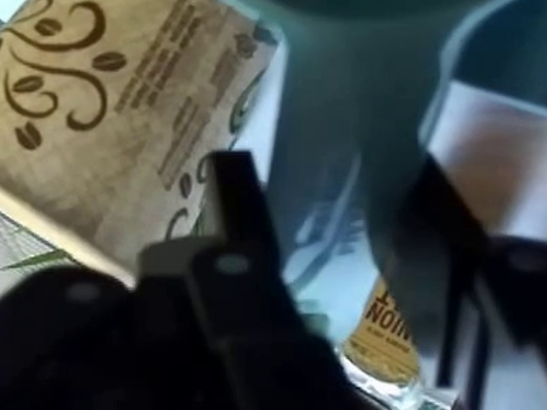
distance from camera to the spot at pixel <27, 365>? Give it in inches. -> about 4.2 inches
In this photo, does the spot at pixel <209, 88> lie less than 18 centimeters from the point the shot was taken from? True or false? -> false
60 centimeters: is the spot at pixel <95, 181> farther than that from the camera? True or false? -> false
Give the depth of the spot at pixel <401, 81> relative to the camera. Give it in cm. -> about 13.7 centimeters
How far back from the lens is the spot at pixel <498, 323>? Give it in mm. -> about 123 millimeters
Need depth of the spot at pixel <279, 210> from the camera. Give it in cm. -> about 15.1 centimeters
